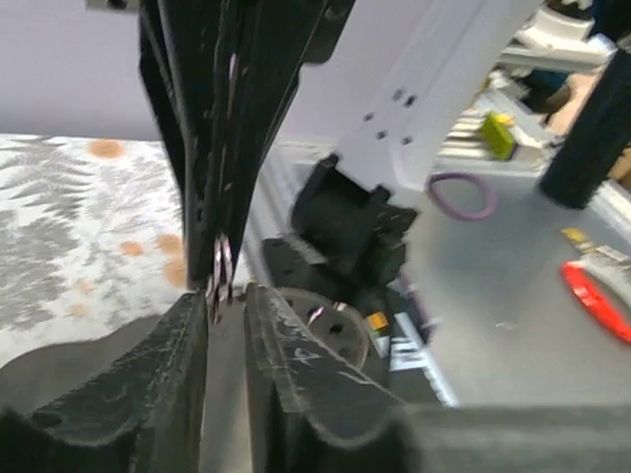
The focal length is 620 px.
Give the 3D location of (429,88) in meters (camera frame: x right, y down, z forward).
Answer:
(0.075, -0.101, 0.432)

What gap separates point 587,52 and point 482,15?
109.3cm

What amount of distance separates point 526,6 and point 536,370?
0.322 metres

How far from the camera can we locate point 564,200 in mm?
856

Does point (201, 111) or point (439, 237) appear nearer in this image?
point (201, 111)

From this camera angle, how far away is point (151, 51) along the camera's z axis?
0.584 ft

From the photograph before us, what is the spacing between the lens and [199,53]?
5.38 inches

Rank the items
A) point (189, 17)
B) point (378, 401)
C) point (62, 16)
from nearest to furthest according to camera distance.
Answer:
1. point (378, 401)
2. point (189, 17)
3. point (62, 16)

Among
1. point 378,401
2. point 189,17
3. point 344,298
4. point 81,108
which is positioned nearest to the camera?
point 378,401

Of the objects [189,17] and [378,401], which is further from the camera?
[189,17]

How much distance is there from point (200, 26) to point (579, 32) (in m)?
1.417

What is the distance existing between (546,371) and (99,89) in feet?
1.799

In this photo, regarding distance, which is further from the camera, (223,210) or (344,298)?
(344,298)

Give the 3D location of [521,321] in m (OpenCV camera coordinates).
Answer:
(0.197, 0.082, 0.635)

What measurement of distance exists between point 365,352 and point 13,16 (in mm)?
489

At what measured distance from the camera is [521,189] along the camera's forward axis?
867 millimetres

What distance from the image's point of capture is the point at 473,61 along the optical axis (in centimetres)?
42.7

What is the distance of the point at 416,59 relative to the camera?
0.435 metres

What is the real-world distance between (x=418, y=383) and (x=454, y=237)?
0.239 meters

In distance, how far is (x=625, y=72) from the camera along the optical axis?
75.9cm

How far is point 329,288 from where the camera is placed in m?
0.510

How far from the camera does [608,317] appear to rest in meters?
0.670

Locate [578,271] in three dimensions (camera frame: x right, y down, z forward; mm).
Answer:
(287, 38, 726)
